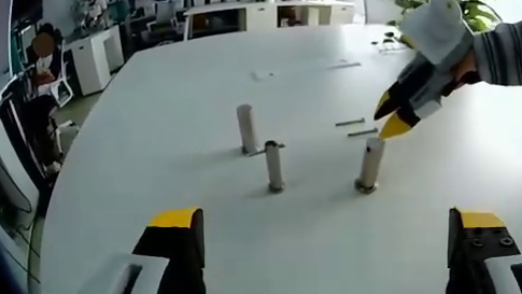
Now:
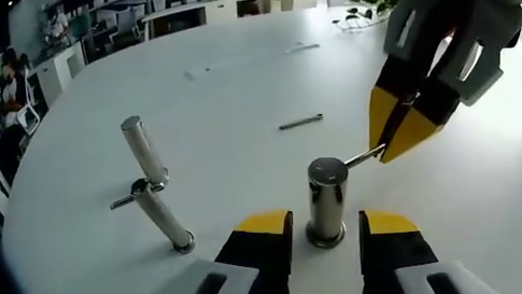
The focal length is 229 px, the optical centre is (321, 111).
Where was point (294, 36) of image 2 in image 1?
[338, 53]
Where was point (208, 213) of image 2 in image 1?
[292, 171]
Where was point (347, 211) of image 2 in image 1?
[380, 173]
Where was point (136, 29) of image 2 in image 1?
[174, 20]
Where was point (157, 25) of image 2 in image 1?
[196, 19]
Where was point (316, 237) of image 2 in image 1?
[361, 185]
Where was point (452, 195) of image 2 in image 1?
[444, 177]
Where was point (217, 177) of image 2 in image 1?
[296, 150]
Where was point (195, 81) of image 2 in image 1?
[263, 83]
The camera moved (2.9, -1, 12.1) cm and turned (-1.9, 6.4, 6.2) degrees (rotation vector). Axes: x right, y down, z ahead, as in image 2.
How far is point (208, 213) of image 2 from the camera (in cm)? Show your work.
Match in image 1: (292, 171)
Lens distortion: too large to triangulate
Estimated depth: about 14.7 cm
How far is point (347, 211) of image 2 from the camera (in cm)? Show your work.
Match in image 1: (380, 173)
Lens distortion: too large to triangulate
Estimated depth: about 15.7 cm
